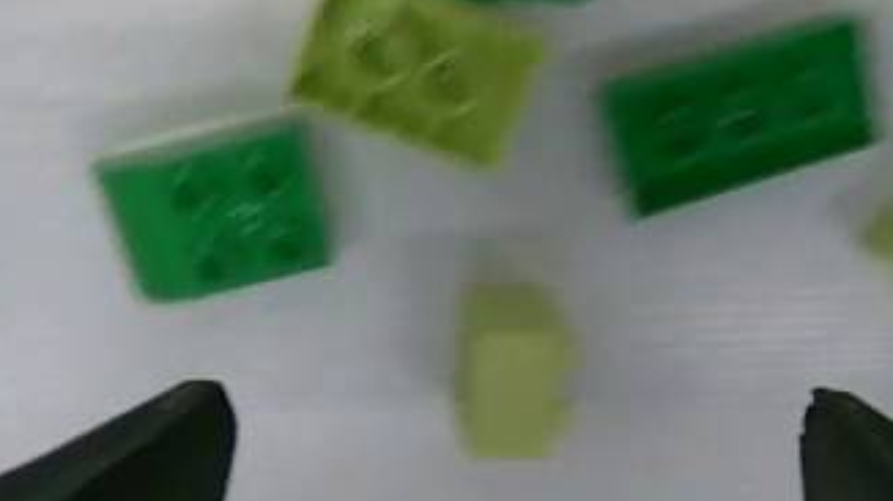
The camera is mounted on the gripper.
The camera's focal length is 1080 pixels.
If I'm looking into the lens and want the green brick @ (406,61) moved next to the dark green lego @ (740,116), do I move it to my right or left?
left

Sweeping a sheet leftward across the whole view, which ends up covered last: the dark green lego @ (740,116) or the green brick @ (406,61)?
the green brick

